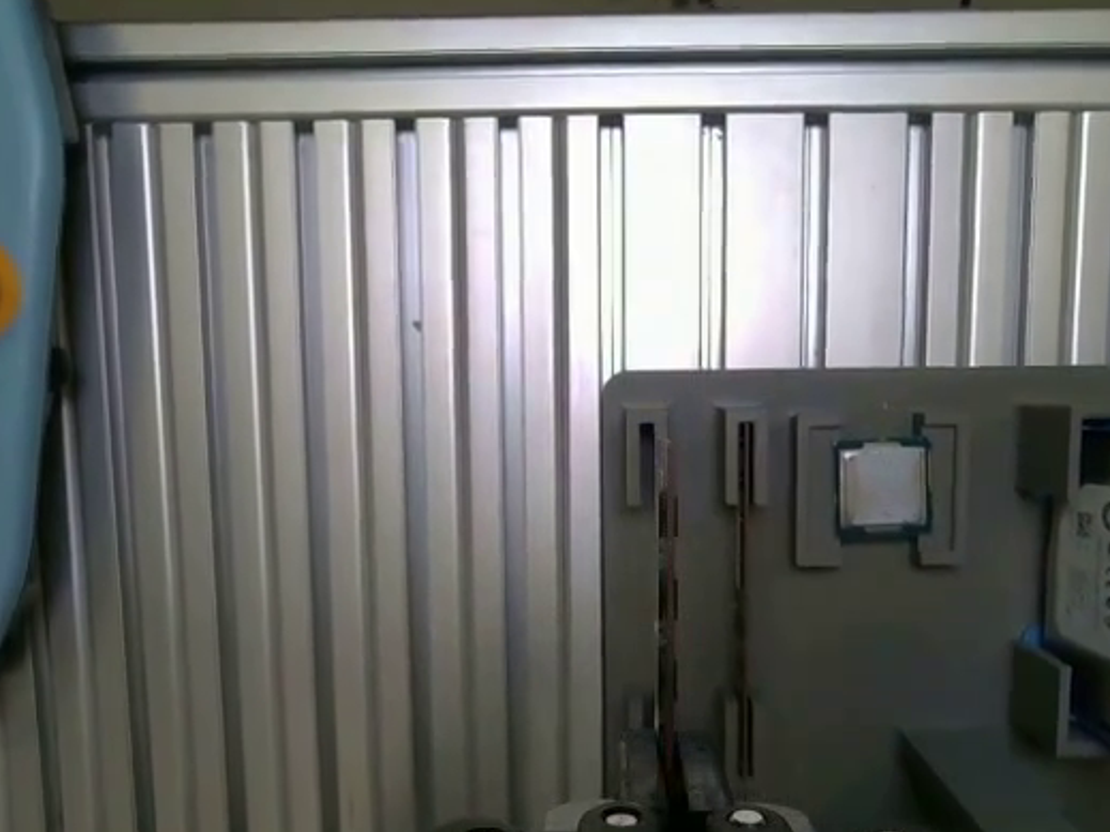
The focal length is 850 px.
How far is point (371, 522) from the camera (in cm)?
33.4
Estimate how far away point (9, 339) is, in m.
0.294
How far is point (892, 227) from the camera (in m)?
0.320
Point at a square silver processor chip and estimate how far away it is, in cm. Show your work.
Location: (886, 495)
Edge pixels: (884, 441), (884, 531)
Apparent size = 531 - 441 = 90 px
Actual size ≈ 3.3 cm
Depth = focal length × actual size / apparent size = 850 × 3.3 / 90 = 31.2 cm
